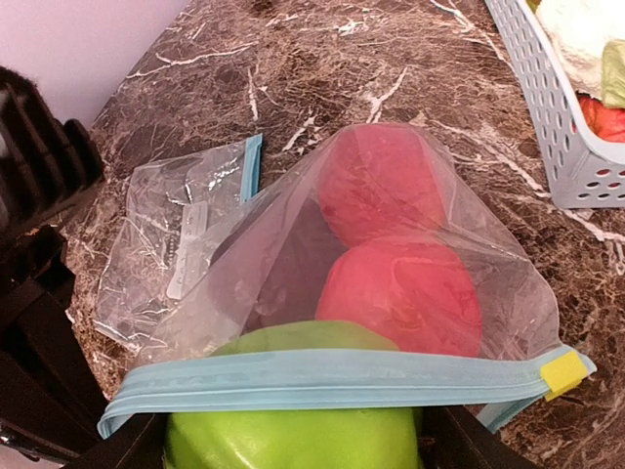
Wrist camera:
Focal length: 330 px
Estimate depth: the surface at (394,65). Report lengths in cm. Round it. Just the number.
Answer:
26
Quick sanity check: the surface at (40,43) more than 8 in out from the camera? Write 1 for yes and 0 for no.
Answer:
1
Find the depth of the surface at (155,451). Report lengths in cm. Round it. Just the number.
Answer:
7
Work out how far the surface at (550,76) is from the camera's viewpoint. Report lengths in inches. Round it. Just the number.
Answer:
5
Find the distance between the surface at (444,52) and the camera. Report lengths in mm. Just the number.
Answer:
244
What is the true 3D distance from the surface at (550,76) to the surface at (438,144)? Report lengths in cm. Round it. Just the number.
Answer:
10
